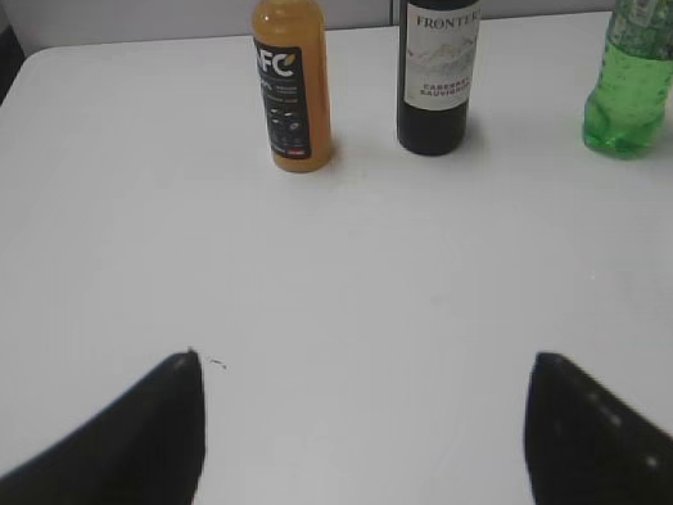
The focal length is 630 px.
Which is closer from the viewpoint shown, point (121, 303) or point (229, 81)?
point (121, 303)

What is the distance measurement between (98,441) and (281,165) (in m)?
0.46

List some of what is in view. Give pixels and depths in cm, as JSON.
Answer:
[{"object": "sprite", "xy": [644, 46], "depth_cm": 44.3}]

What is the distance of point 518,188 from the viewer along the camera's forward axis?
516 millimetres

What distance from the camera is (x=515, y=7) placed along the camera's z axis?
27.15 inches

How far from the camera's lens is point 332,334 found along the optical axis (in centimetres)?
42.3

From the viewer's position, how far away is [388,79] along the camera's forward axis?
0.63 meters

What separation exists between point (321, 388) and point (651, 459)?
324 mm

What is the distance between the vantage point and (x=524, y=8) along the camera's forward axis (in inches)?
27.23

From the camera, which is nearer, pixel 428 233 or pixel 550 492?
pixel 550 492

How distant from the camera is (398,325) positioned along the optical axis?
0.43m

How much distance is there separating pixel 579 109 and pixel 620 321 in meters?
0.25

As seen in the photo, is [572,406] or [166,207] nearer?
[572,406]

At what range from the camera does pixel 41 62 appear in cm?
66.0

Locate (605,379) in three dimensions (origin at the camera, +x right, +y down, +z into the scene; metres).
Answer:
(0.167, 0.079, 0.393)

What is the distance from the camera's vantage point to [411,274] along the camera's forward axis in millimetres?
457

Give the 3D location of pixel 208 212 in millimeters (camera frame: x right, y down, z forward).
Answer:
(-102, -32, 505)

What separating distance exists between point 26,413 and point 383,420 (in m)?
0.21
